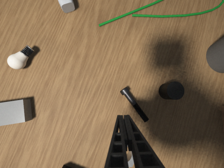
**Question:** Estimate depth: the block located at x=15, y=112. Tell me briefly.
**Answer:** Around 6.1 in.

**Question:** Estimate the camera's range to the cap located at x=171, y=90. Tell me briefly.
**Answer:** Approximately 6.5 in.

**Question:** Which is the more faraway one, the bulb located at x=20, y=58 or the surface at x=152, y=15? Tell me briefly.
**Answer:** The surface at x=152, y=15.

